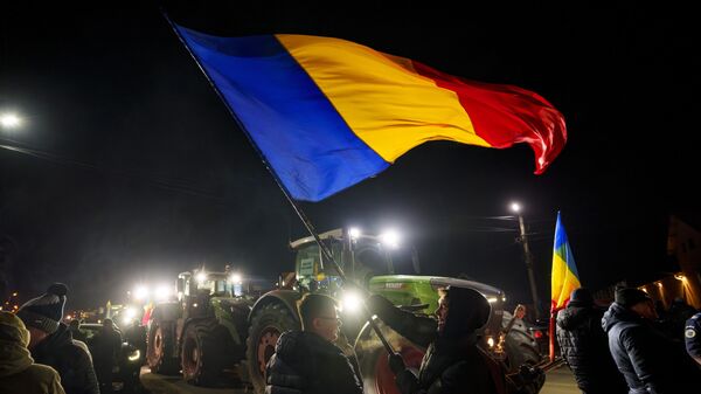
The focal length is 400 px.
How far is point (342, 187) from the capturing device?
4.12m

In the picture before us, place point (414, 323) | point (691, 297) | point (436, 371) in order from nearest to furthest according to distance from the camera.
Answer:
point (436, 371), point (414, 323), point (691, 297)

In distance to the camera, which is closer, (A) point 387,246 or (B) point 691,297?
(A) point 387,246

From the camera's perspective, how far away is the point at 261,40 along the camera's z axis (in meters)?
4.09

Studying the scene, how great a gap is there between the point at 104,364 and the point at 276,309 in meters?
4.04

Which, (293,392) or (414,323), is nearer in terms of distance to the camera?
(293,392)

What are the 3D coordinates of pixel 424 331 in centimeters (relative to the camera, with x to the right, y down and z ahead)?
(61, 110, 326)

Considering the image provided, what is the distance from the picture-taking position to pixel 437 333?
2.76 m

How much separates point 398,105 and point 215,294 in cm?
810

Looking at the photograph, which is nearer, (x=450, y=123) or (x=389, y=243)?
(x=450, y=123)

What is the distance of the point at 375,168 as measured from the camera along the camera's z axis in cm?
430

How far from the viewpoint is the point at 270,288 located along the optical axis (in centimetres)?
1262

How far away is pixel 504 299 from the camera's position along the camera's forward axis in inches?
308

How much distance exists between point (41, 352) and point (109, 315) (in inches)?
510

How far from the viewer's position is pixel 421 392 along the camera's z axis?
2570 millimetres

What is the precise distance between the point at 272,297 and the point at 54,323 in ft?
13.5

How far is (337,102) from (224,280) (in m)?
8.65

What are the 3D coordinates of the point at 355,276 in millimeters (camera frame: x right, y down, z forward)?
(101, 1530, 7648)

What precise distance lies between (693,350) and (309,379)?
4011mm

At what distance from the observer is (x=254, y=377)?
7254 mm

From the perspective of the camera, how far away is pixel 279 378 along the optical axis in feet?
9.23

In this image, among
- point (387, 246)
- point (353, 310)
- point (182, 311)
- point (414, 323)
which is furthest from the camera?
point (182, 311)

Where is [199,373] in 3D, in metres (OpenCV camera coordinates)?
(-3.28, 3.82, 8.60)
